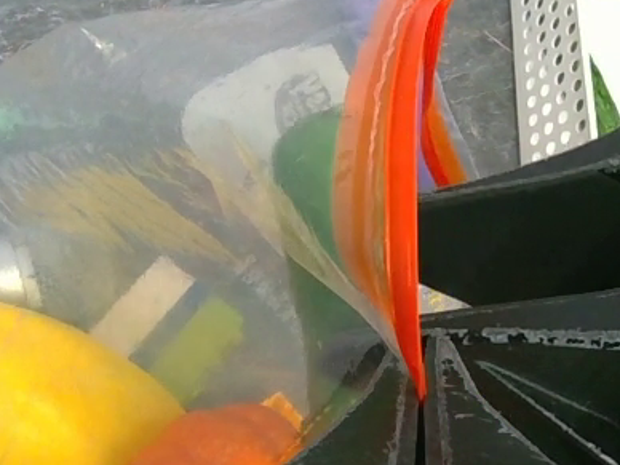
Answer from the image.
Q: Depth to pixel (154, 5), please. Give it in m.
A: Approximately 0.413 m.
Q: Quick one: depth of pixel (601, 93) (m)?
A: Pixel (601, 93) sits about 0.491 m away.
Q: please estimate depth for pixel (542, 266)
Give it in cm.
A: Estimated at 19.1 cm.
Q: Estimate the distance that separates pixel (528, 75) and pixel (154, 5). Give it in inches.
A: I'd say 9.7 in.
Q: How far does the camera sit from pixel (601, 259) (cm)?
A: Around 18.9 cm.
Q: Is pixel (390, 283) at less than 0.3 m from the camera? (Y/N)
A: Y.
